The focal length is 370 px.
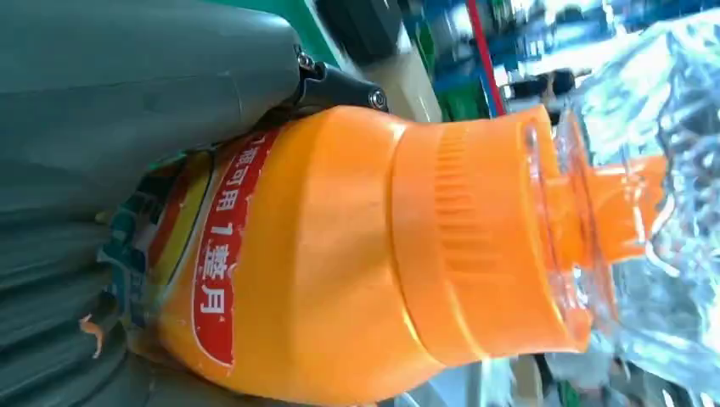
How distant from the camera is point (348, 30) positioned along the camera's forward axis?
0.755 m

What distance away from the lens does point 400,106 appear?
78.2cm

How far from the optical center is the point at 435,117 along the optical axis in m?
0.916

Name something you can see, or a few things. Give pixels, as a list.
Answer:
- held bottle [382, 255]
